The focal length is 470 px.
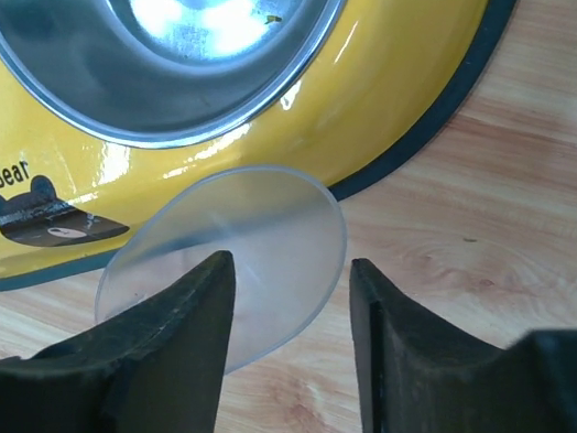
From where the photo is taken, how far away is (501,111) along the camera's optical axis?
15.0 centimetres

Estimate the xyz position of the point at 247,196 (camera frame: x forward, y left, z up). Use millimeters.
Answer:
(140, 12, 6)

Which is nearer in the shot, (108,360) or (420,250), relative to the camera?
(108,360)

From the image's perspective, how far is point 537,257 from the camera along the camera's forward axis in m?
0.159

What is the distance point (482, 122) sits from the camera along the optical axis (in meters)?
0.153

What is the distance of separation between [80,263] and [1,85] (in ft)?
0.320

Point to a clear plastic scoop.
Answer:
(275, 220)

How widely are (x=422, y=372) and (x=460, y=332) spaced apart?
0.084 feet

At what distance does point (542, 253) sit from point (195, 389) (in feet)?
0.399

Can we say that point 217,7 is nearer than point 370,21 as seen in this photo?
No

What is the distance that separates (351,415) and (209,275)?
11.9 cm

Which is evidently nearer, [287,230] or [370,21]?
[370,21]

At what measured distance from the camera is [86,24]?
6.71 inches

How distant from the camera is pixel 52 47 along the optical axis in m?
0.165

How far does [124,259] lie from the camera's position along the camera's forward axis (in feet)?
0.510

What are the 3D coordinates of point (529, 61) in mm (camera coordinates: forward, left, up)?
(142, -75, 48)

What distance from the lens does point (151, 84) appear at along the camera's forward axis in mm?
168

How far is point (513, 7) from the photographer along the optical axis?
14.0 centimetres
